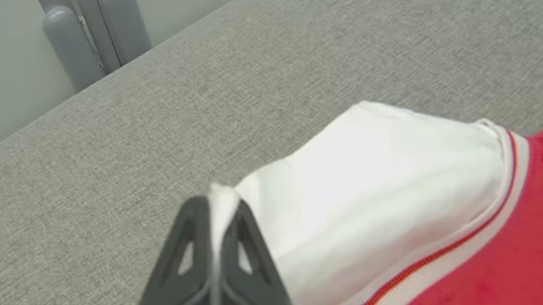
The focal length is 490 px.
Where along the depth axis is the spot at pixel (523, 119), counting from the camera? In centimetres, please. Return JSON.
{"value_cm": 24.2}

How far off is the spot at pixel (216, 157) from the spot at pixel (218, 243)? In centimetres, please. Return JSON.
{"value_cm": 14.4}

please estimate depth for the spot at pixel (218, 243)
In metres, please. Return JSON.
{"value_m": 0.092}

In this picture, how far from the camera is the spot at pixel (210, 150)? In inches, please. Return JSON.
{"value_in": 9.4}

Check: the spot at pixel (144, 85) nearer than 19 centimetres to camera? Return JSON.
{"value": false}

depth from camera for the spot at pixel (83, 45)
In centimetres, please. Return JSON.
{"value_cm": 55.8}

